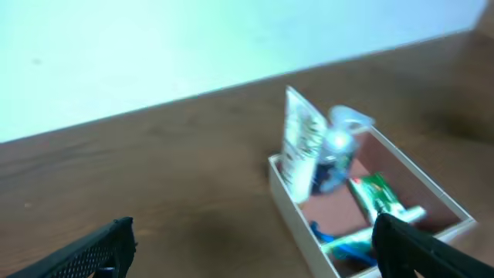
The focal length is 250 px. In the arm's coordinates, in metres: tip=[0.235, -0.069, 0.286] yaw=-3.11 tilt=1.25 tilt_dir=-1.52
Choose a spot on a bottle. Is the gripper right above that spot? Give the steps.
Bottle: at (349, 120)
Going straight down, the gripper lands: below the image
Offset right in the image ≈ 0.129 m
Offset up in the image ≈ 0.213 m
Image right, in the arm's axes = (cos(yaw), sin(yaw)) = (cos(-3.11), sin(-3.11)) = (-1.000, -0.032)
Image up, in the arm's axes = (-sin(yaw), cos(yaw)) = (0.032, -1.000)
Move = offset right × image right + offset up × image up = 0.129 × (-1.000, -0.032) + 0.213 × (0.032, -1.000) = (-0.122, -0.217) m
New position = tip + move = (0.235, -0.069) + (-0.122, -0.217) = (0.113, -0.286) m
Distance to move = √((-0.122)² + (-0.217)²) = 0.249 m
Lined up (within 0.02 m)? 0.249 ≥ 0.02, so no
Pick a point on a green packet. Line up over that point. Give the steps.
Green packet: at (373, 192)
Going straight down, the gripper lands: below the image
Offset right in the image ≈ 0.194 m
Offset up in the image ≈ 0.187 m
Image right, in the arm's axes = (cos(yaw), sin(yaw)) = (cos(-3.11), sin(-3.11)) = (-1.000, -0.032)
Image up, in the arm's axes = (-sin(yaw), cos(yaw)) = (0.032, -1.000)
Move = offset right × image right + offset up × image up = 0.194 × (-1.000, -0.032) + 0.187 × (0.032, -1.000) = (-0.188, -0.193) m
New position = tip + move = (0.235, -0.069) + (-0.188, -0.193) = (0.047, -0.262) m
Distance to move = √((-0.188)² + (-0.193)²) = 0.269 m
Lined up to begin with (within 0.02 m)? 0.269 ≥ 0.02, so no
